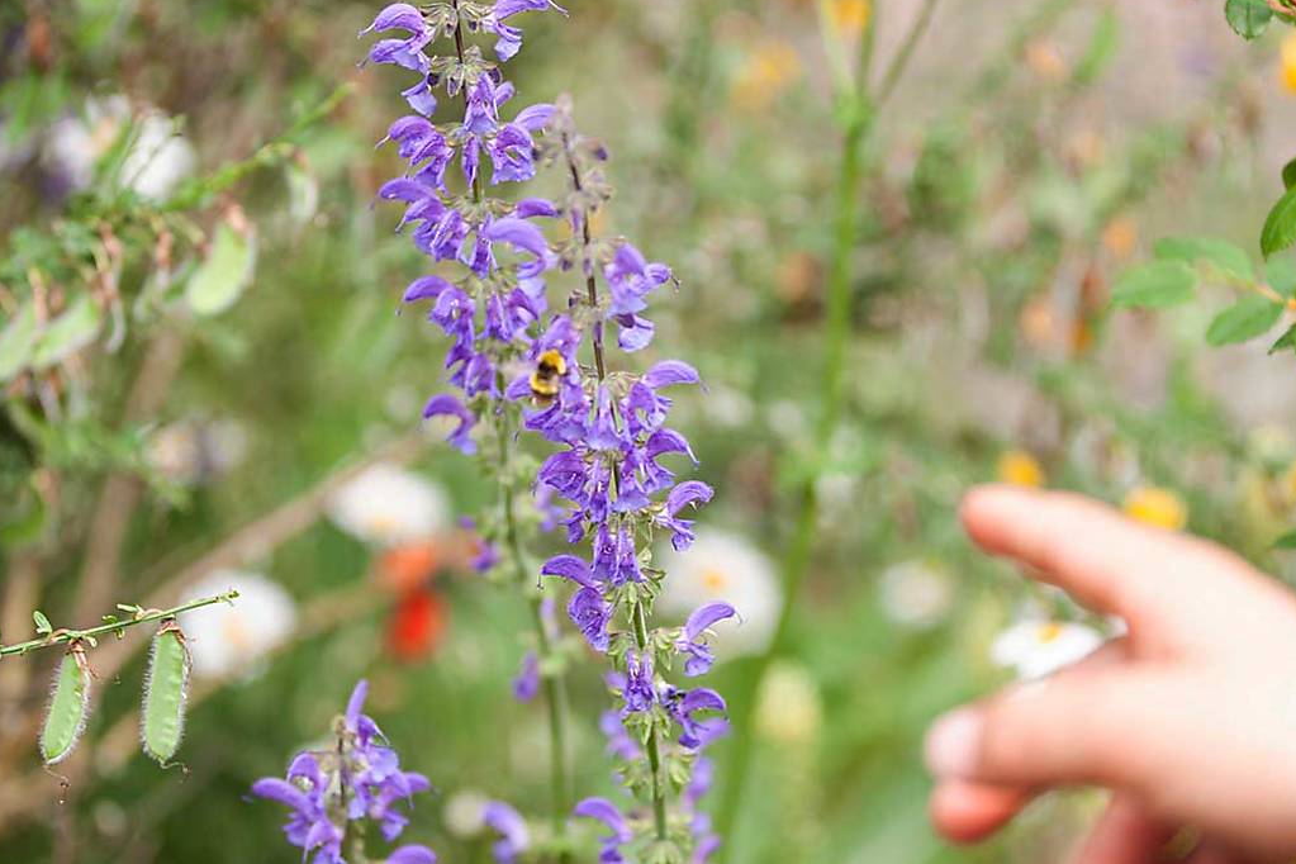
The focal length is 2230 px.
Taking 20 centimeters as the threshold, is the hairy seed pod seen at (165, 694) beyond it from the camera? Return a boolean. True
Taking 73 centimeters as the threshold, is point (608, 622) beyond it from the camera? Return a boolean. False
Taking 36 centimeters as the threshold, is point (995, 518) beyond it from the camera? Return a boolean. True
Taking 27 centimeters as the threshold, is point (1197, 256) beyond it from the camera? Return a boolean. True
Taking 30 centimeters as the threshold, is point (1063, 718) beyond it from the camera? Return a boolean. True
